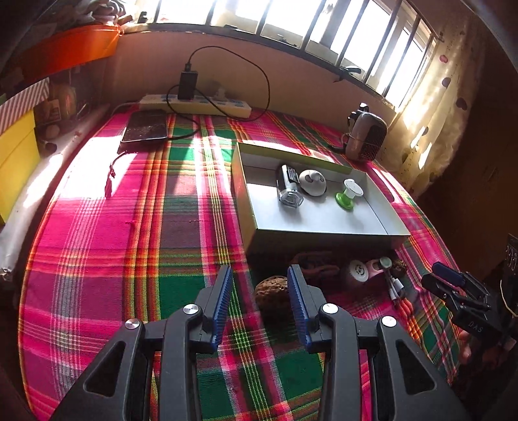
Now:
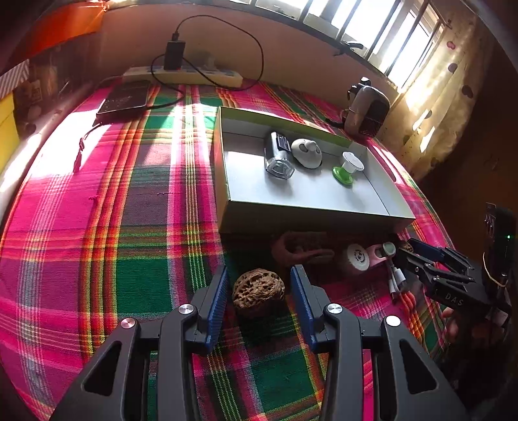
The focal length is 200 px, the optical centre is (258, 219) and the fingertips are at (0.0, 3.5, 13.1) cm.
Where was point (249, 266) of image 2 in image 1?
[266, 276]
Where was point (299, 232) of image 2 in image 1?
[309, 252]
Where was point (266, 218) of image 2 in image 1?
[284, 242]
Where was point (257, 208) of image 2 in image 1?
[277, 234]
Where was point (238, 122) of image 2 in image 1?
[254, 157]
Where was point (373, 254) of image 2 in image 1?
[371, 268]
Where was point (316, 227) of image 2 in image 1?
[324, 248]
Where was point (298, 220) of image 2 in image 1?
[309, 243]
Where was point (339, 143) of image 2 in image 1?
[341, 171]
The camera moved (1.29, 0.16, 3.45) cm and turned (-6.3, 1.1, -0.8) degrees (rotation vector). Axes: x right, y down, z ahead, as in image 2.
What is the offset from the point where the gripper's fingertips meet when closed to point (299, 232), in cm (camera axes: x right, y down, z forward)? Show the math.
Same point in image 1: (309, 252)
Lens distortion: small
Without the rotation = (309, 252) rotated by (6.3, -1.1, 0.8) degrees = (304, 230)
Disparity in x = 304 − 299 = 5 px, too small to triangulate
Depth ≈ 14.8 cm
Right of the camera = (x − centre x) × depth / focal length = (299 − 258) × 14.8 / 200 = 3.0 cm
Down from the camera = (y − centre y) × depth / focal length = (232 − 219) × 14.8 / 200 = 1.0 cm
Offset = (right, down, depth) − fingertips = (3.0, 1.0, 14.8) − (0.0, 3.5, 13.1) = (3.0, -2.5, 1.7) cm
Between the fingers? no
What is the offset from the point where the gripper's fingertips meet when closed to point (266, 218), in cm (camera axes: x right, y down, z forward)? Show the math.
Same point in image 1: (284, 242)
Lens distortion: small
Without the rotation = (284, 242) rotated by (6.3, -1.1, 0.8) degrees = (280, 220)
Disparity in x = 280 − 266 = 14 px
Pixels from centre = 280 − 258 = 22 px
Depth = (focal length × move right − pixels from centre × move ahead) / disparity = (200 × 1.29 − 22 × 3.45) / 14 = (258 − 75.9) / 14 = 182.1 / 14 = 13.0 cm
Right of the camera = (x − centre x) × depth / focal length = (266 − 258) × 13.0 / 200 = 0.5 cm
Down from the camera = (y − centre y) × depth / focal length = (218 − 219) × 13.0 / 200 = -0.1 cm
Offset = (right, down, depth) − fingertips = (0.5, -0.1, 13.0) − (0.0, 3.5, 13.1) = (0.5, -3.6, -0.1) cm
Between the fingers? no
